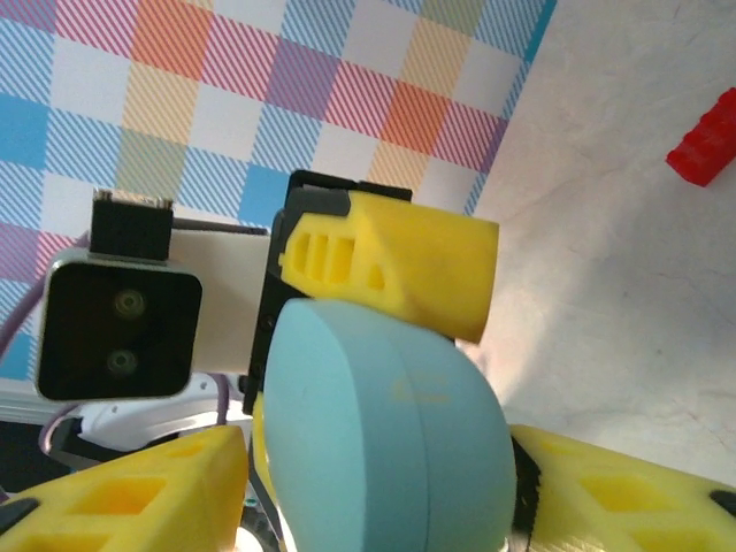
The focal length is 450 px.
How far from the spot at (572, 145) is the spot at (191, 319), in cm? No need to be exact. 49 cm
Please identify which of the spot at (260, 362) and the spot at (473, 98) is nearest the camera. the spot at (260, 362)
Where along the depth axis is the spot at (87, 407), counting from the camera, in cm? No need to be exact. 36 cm
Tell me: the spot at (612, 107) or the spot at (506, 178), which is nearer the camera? the spot at (612, 107)
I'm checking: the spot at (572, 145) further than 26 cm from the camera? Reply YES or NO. YES
